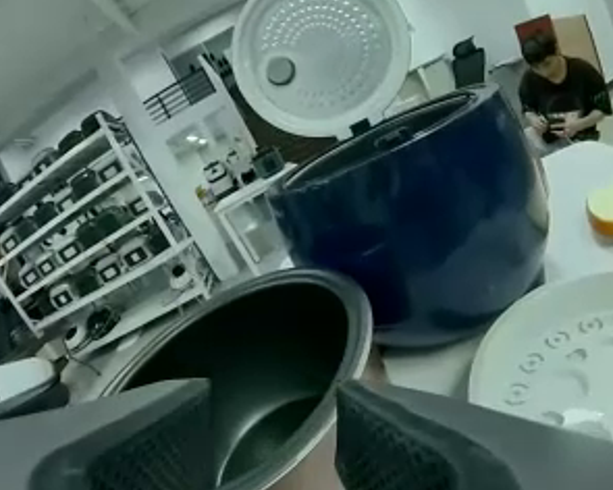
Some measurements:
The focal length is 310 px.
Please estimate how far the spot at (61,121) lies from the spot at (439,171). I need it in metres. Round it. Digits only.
4.1

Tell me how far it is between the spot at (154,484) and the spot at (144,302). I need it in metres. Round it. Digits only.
3.5

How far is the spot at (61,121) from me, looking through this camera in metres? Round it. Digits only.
2.8

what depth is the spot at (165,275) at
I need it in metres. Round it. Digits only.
3.2

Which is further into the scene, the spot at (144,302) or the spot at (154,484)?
spot at (144,302)

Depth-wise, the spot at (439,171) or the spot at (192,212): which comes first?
spot at (439,171)

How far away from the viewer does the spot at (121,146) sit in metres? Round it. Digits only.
2.4

